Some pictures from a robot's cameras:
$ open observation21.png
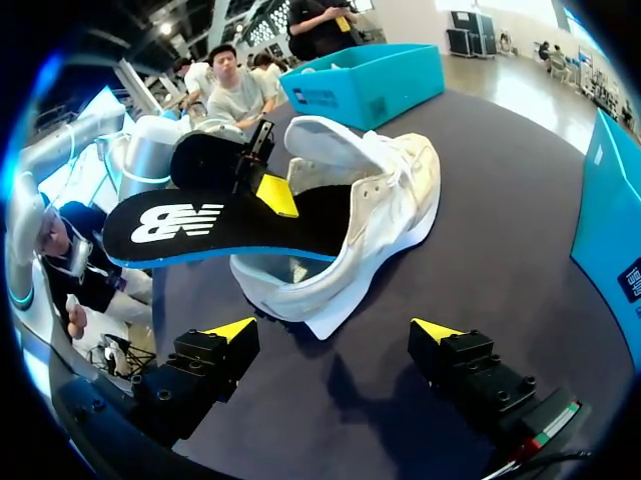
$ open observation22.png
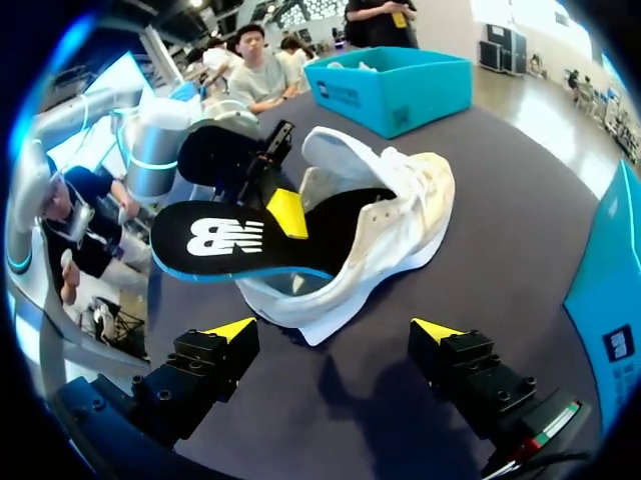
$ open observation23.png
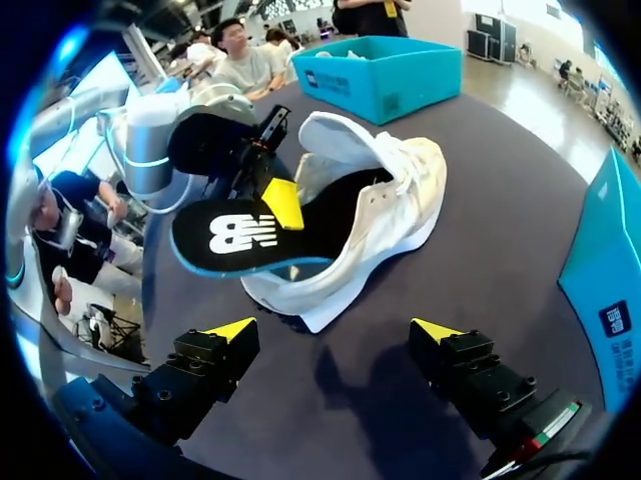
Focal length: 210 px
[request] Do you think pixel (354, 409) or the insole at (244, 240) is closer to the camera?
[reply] The insole at (244, 240).
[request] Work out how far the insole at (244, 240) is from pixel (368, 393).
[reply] 0.188 m.
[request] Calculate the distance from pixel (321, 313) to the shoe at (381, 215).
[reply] 0.113 m.
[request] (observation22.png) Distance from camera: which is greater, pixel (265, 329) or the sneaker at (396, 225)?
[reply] Pixel (265, 329).
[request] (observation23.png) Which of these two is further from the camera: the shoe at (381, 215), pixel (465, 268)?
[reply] Pixel (465, 268).
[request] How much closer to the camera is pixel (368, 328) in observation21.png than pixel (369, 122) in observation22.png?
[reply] 0.183 m.
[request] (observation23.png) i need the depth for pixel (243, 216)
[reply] 0.131 m.
